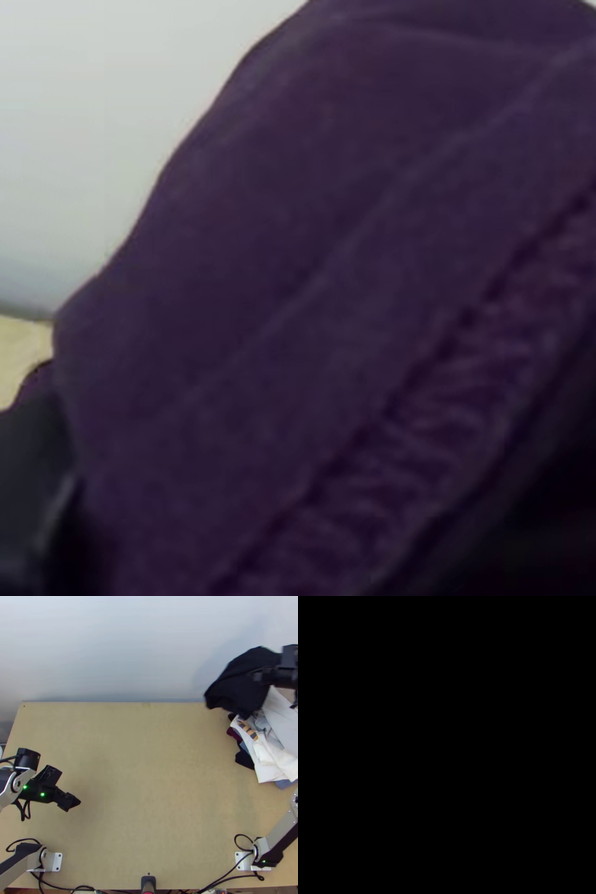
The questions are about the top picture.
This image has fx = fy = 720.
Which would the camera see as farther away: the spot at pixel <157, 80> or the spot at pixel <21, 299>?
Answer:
the spot at pixel <21, 299>
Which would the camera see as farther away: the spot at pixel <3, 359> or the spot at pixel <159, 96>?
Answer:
the spot at pixel <3, 359>
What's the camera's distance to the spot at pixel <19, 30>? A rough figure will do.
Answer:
0.37 meters
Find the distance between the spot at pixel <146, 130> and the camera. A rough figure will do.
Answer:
0.42 meters
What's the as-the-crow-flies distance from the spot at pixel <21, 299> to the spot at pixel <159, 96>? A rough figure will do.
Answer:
0.32 meters
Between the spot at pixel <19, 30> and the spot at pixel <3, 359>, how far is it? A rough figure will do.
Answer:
0.29 meters
